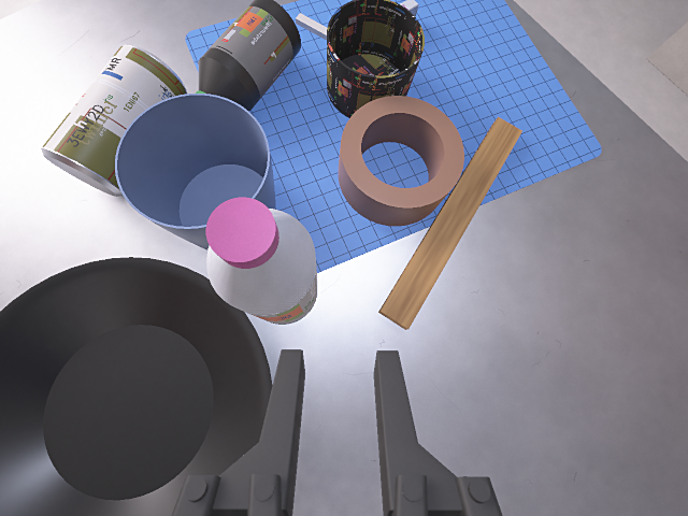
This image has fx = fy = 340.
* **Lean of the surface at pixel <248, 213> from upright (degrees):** 90
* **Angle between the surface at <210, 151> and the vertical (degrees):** 5
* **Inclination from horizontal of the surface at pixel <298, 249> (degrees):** 62
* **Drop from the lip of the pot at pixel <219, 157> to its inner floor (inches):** 4
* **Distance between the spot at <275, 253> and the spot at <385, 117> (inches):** 8
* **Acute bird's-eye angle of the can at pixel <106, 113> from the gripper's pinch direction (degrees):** 66
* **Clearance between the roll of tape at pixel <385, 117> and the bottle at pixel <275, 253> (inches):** 3
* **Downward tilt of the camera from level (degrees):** 76
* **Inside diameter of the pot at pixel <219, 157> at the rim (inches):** 4
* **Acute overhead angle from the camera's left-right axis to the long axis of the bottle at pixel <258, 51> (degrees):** 58
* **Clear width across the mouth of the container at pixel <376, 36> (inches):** 3
